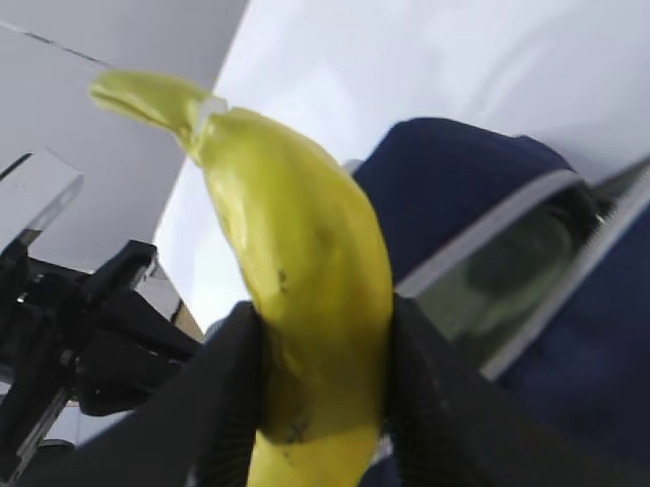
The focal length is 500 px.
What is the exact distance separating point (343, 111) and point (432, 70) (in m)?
0.105

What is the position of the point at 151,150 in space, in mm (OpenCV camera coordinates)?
(-393, -167, 1123)

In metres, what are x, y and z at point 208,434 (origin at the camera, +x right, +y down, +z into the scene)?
(-0.016, 0.028, 0.066)

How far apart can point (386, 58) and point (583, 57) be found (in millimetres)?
185

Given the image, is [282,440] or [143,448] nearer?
[143,448]

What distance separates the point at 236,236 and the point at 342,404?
4.1 cm

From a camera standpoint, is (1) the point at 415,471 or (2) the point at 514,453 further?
(1) the point at 415,471

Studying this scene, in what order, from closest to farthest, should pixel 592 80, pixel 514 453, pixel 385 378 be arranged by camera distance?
pixel 514 453, pixel 385 378, pixel 592 80

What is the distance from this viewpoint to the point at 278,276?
0.307 ft

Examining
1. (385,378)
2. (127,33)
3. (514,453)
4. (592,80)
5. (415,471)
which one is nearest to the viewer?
(514,453)

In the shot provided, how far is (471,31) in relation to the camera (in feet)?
1.353

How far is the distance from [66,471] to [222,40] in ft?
3.908

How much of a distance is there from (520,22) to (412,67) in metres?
0.098

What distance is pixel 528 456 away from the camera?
6.1 centimetres

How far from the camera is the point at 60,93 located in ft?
3.163

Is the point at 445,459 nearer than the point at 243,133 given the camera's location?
Yes

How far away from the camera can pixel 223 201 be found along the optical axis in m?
0.096

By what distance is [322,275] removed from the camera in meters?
0.095

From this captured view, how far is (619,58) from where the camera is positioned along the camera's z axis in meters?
0.325

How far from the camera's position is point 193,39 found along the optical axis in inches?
43.16

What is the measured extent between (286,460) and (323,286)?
39mm

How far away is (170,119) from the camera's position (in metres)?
0.102

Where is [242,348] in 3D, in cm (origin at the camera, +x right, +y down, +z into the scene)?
(-1.6, 2.3, 9.1)
